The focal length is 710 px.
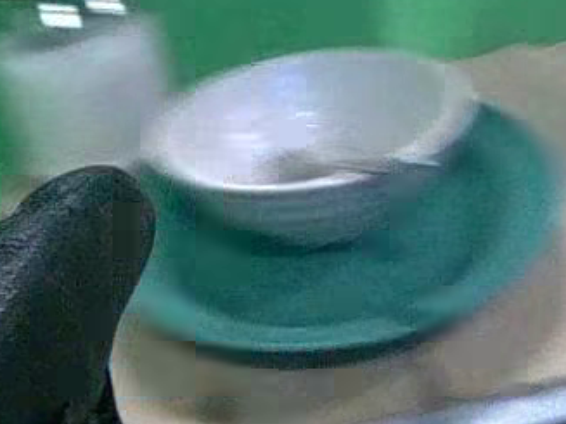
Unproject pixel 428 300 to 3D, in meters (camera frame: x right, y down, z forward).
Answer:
(0.060, 0.036, 0.293)

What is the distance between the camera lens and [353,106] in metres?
0.387

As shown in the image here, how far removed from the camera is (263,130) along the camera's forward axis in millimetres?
393

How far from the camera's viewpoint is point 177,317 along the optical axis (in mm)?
293

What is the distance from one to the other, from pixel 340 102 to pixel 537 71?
19.0 cm

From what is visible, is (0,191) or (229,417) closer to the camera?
(229,417)

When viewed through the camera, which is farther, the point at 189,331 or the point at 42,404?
the point at 189,331

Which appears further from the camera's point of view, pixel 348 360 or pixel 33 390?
pixel 348 360

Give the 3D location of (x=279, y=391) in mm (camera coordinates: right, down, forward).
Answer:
(-1, 72, 293)

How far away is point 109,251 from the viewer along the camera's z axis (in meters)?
0.089

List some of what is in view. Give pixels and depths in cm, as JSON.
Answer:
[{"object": "white ceramic bowl", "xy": [307, 137], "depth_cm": 39.4}]

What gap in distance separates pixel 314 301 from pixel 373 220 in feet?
0.149

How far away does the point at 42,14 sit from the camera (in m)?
0.383

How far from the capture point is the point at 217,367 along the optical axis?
306mm

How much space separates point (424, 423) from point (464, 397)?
1.9 cm

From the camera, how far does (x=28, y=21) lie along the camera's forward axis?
15.15 inches

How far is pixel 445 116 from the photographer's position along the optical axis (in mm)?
322
